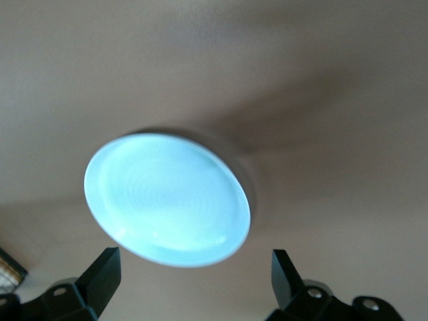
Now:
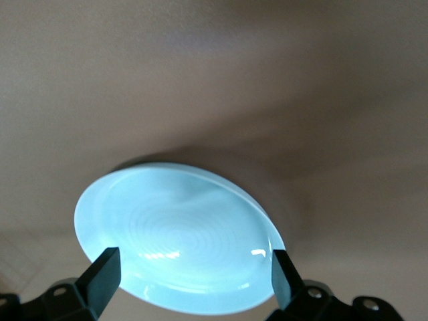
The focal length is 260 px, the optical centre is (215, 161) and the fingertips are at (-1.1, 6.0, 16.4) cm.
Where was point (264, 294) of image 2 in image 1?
[237, 245]
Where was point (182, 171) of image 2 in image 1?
[178, 142]
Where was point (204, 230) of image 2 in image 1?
[189, 194]
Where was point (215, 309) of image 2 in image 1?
[197, 261]
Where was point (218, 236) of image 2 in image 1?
[199, 199]
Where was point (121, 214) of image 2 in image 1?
[121, 180]
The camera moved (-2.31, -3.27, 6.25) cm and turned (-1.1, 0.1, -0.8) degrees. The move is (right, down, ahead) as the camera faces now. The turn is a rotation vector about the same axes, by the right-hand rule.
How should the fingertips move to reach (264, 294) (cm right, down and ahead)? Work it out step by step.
Match in image 1: (237, 245)
Lens distortion: small
Without the rotation = (237, 245) rotated by (1.1, -0.1, 0.8) degrees = (235, 240)
Parallax in y = 240 − 294 = -54 px
Pixels from centre = 240 − 161 = 79 px
Depth = (focal length × move down − pixels from centre × move ahead) ÷ parallax = (260 × (-3.27) − 79 × 6.25) ÷ (-54) = (-850.2 − 493.75) ÷ (-54) = -1343.95 ÷ (-54) = 24.9 cm
Right of the camera = (x − centre x) × depth ÷ focal length = (264 − 215) × 24.9 ÷ 260 = 4.7 cm
Down from the camera = (y − centre y) × depth ÷ focal length = (294 − 161) × 24.9 ÷ 260 = 12.7 cm
Offset = (right, down, depth) − fingertips = (4.7, 12.7, 24.9) − (-1.1, 6.0, 16.4) = (5.8, 6.7, 8.5) cm
Would closing now pinch that exact spot? no
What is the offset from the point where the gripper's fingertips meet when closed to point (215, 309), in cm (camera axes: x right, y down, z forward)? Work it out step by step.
Match in image 1: (197, 261)
Lens distortion: small
Without the rotation = (197, 261) rotated by (1.1, -0.1, 0.8) degrees = (195, 255)
Parallax in y = 255 − 309 = -54 px
Pixels from centre = 255 − 161 = 94 px
Depth = (focal length × move down − pixels from centre × move ahead) ÷ parallax = (260 × (-3.27) − 94 × 6.25) ÷ (-54) = (-850.2 − 587.5) ÷ (-54) = -1437.7 ÷ (-54) = 26.6 cm
Right of the camera ≈ -0.1 cm
Down from the camera ≈ 15.3 cm
Offset = (right, down, depth) − fingertips = (-0.1, 15.3, 26.6) − (-1.1, 6.0, 16.4) = (1.0, 9.3, 10.2) cm
Would closing now pinch that exact spot? no
